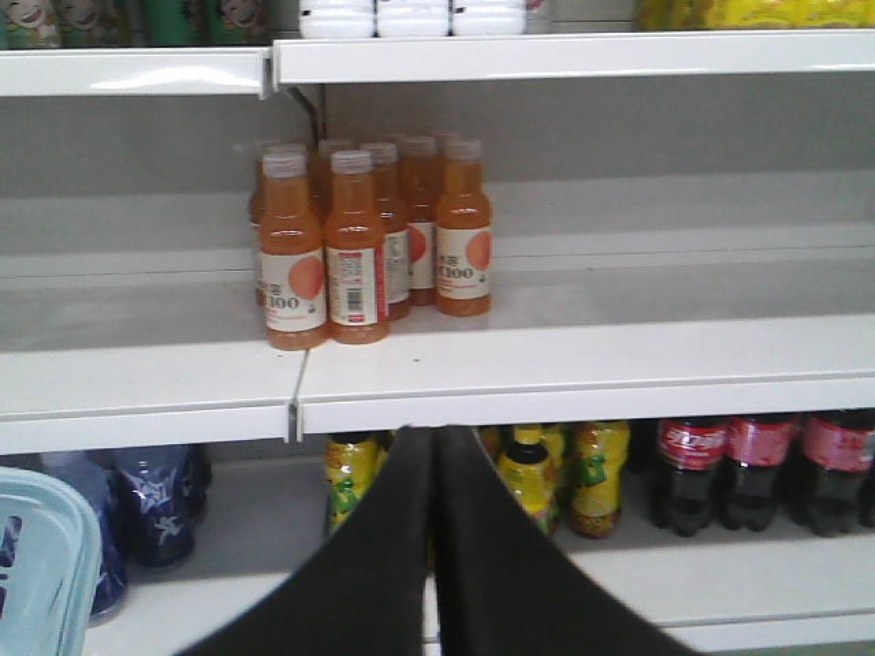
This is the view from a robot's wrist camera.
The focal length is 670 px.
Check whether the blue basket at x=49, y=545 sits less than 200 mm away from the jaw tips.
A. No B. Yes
A.

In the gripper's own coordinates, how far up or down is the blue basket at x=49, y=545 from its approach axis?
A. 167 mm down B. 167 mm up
A.

